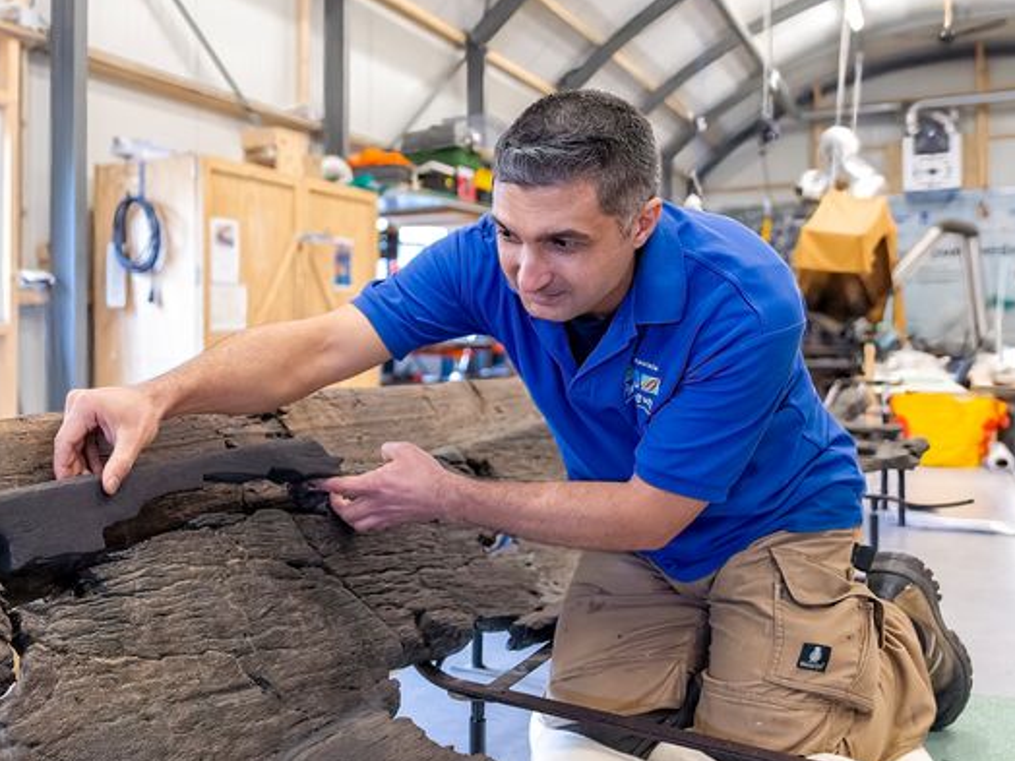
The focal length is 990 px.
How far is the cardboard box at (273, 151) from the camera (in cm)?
561.3
